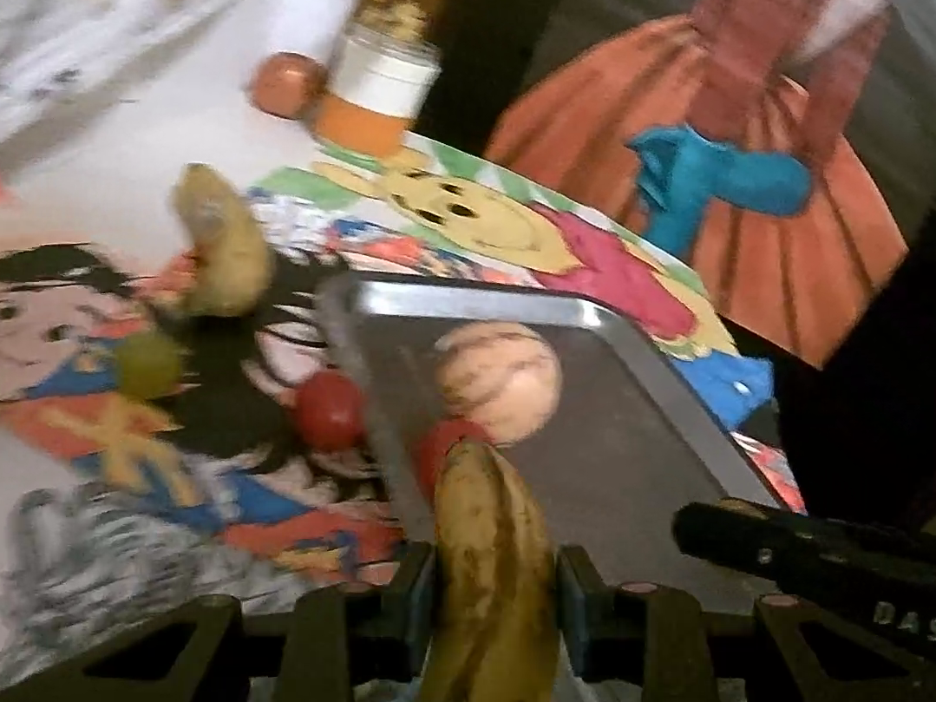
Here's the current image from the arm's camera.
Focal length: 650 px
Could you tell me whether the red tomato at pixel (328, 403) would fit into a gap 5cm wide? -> Yes.
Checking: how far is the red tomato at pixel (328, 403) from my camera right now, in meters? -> Depth: 0.222m.
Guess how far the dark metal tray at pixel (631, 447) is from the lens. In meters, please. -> It's roughly 0.317m from the lens.
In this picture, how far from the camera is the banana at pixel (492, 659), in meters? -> That's 0.120m.
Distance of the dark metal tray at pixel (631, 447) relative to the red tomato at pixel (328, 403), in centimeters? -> Around 16.0cm, point to point.
